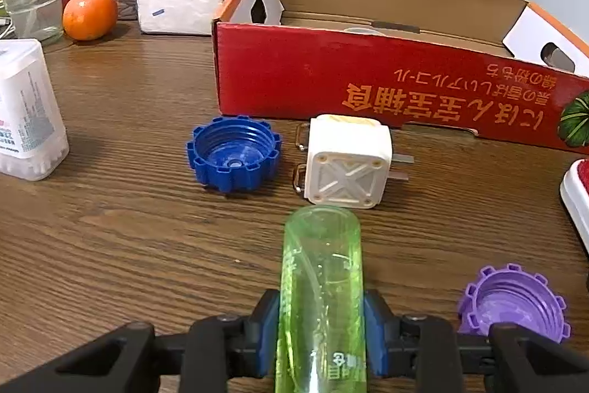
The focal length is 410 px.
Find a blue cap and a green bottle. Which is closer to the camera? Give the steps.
Blue cap: at (232, 153), depth ≈ 24.0 cm
Green bottle: at (321, 340), depth ≈ 12.1 cm
Comparison: 12.1 < 24.0
Closer to the camera: green bottle
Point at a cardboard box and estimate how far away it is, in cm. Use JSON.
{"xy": [459, 56], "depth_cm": 24.4}
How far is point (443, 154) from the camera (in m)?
0.275
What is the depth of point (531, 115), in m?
0.277
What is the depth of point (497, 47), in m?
0.454
